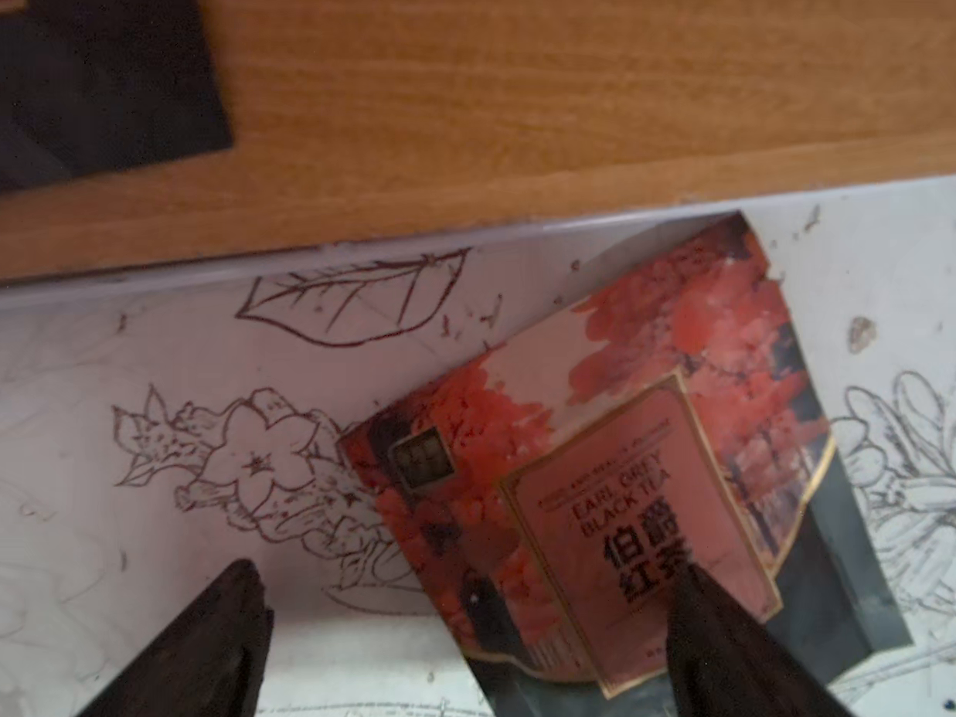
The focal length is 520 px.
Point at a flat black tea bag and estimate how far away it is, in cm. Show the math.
Location: (636, 407)
Edge pixels: (450, 631), (829, 423)
Span in the image = √((829 − 450)² + (631 − 423)²) = 432 px
Real span ≈ 7.8 cm
Depth = focal length × real span / span in the image = 520 × 7.8 / 432 = 9.4 cm
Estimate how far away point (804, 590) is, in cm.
9.9
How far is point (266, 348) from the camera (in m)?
0.089
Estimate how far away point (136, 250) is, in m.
0.073
